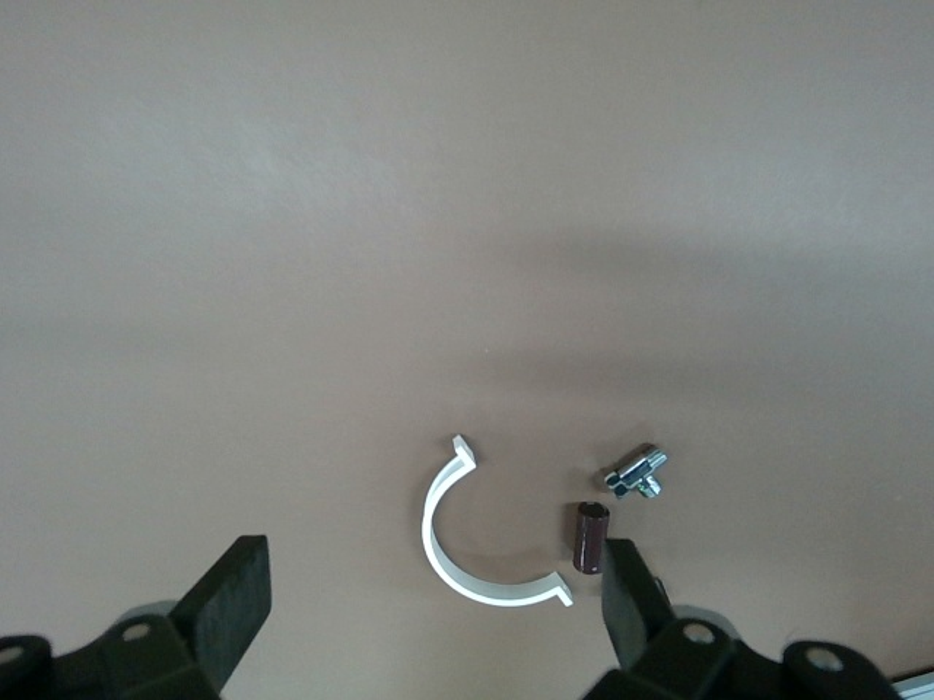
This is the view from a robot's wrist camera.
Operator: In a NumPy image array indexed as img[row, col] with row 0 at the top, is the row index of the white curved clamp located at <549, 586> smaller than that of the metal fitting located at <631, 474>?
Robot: no
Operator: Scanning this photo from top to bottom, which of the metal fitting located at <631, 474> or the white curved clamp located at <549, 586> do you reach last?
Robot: the white curved clamp
